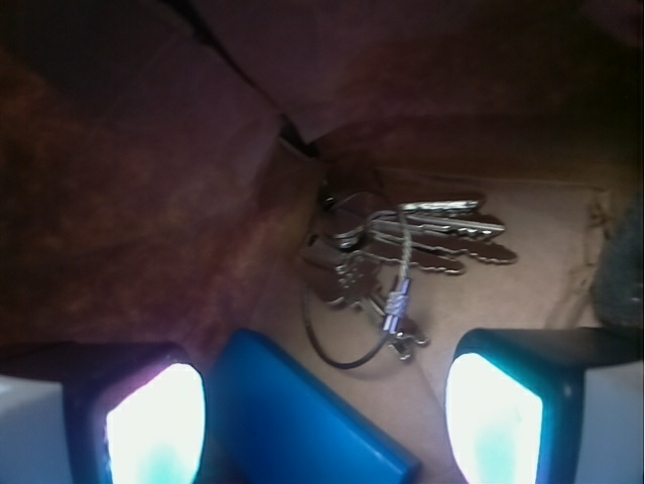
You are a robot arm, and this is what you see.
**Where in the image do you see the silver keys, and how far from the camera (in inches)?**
(403,257), 3.8 inches

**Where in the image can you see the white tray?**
I don't see the white tray anywhere in the frame.

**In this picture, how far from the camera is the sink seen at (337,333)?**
I don't see a sink.

